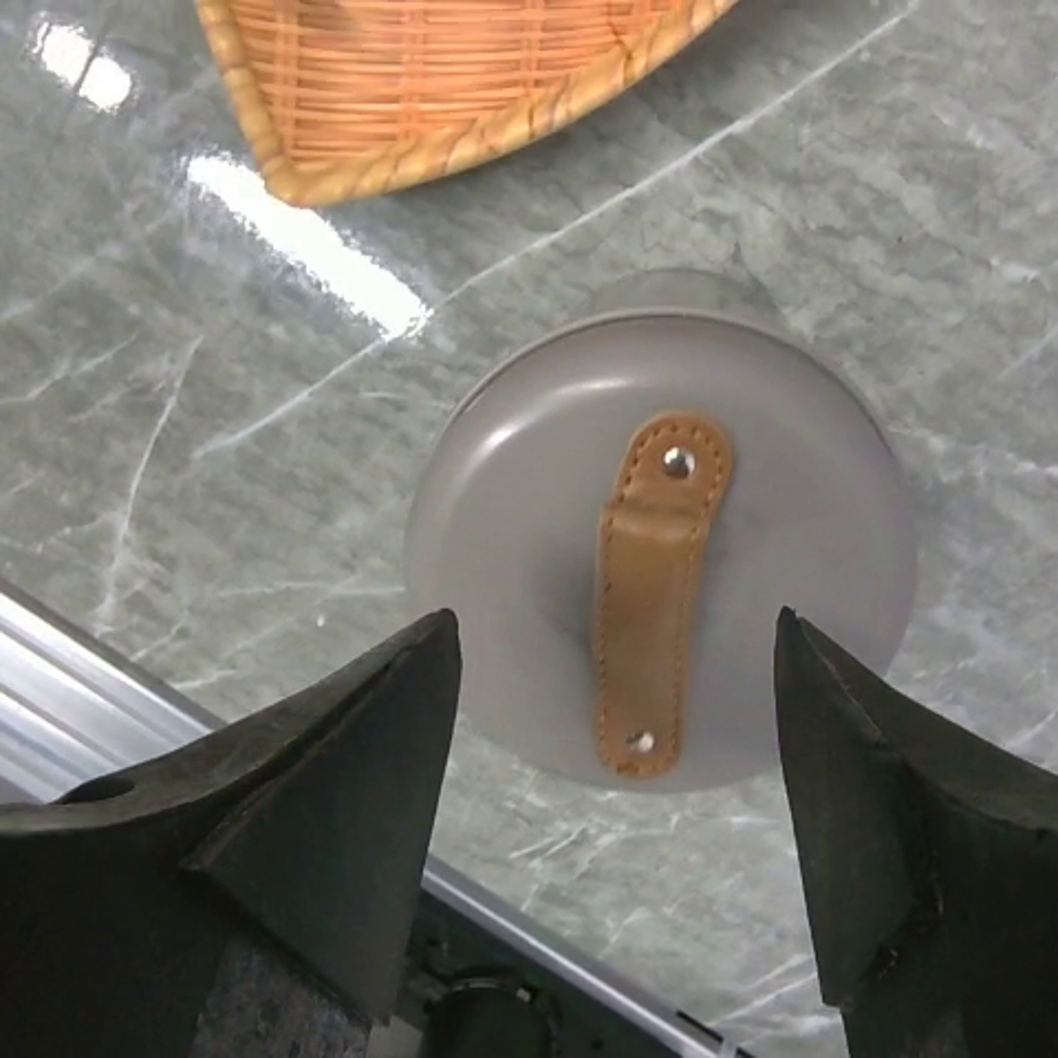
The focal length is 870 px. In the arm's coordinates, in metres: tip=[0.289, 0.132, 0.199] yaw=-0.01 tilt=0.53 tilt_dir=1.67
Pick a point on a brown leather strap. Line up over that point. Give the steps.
Brown leather strap: at (655, 589)
Where the gripper would land: (618, 600)
Error right in the image ≈ 0.007 m
Error up in the image ≈ 0.002 m
Image right, in the arm's axes = (cos(yaw), sin(yaw)) = (cos(-0.01), sin(-0.01)) = (1.000, -0.010)
Image up, in the arm's axes = (-sin(yaw), cos(yaw)) = (0.010, 1.000)
Move = error right × image right + error up × image up = 0.007 × (1.000, -0.010) + 0.002 × (0.010, 1.000) = (0.007, 0.002) m
Goal = tip + move = (0.289, 0.132) + (0.007, 0.002) = (0.296, 0.134) m
Distance to move = √(0.007² + 0.002²) = 0.007 m
Already lined up (within 0.02 m)? 0.007 < 0.02, so yes
